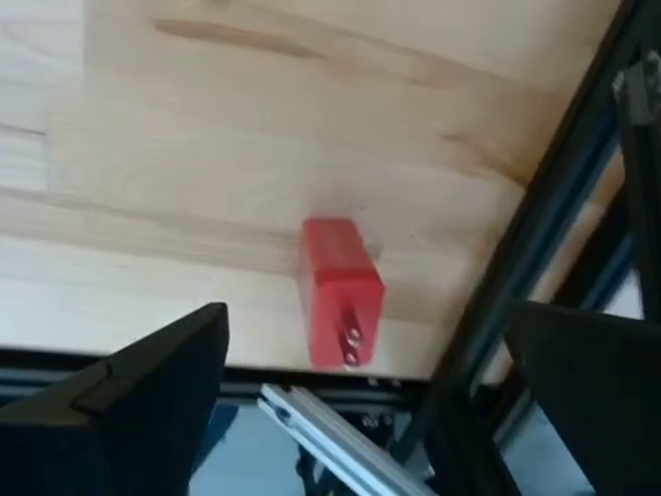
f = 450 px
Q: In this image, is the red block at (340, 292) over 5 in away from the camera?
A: yes
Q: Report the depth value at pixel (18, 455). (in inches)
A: 1.8 in
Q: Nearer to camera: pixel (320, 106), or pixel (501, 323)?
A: pixel (320, 106)
